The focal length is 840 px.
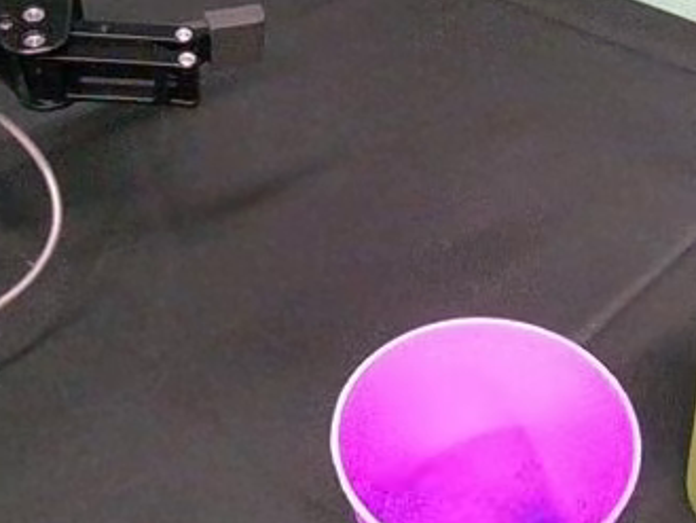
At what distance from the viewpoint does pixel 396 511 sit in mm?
217

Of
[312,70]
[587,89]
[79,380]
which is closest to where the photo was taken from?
[79,380]

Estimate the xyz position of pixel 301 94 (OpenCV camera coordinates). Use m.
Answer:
(-0.023, -0.085, 0.433)

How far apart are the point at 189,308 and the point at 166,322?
11 mm

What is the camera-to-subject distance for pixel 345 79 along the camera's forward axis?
1.448ft

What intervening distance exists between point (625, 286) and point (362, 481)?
0.540 ft

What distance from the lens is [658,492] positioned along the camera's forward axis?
24.5 centimetres

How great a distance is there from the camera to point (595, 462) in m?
0.19

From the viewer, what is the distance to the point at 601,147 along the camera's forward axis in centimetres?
37.9

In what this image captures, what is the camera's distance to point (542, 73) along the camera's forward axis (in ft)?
1.42

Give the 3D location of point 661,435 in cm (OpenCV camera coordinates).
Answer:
(10.1, 5.6, 26.0)

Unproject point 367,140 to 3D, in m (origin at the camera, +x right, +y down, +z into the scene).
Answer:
(0.010, -0.057, 0.398)

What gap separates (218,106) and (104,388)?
0.18 m

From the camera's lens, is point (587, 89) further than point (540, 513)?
Yes

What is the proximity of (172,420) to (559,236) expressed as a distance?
0.549 ft

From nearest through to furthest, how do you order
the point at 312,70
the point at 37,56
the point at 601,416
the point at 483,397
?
1. the point at 601,416
2. the point at 483,397
3. the point at 37,56
4. the point at 312,70

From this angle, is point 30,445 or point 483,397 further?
point 30,445

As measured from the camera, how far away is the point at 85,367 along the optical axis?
0.994 ft

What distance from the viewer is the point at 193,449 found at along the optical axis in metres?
0.27

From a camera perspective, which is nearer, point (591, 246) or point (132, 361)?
point (132, 361)

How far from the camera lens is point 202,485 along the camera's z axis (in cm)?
26.1

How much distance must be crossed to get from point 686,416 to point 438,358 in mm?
116

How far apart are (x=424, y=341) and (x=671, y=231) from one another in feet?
0.60
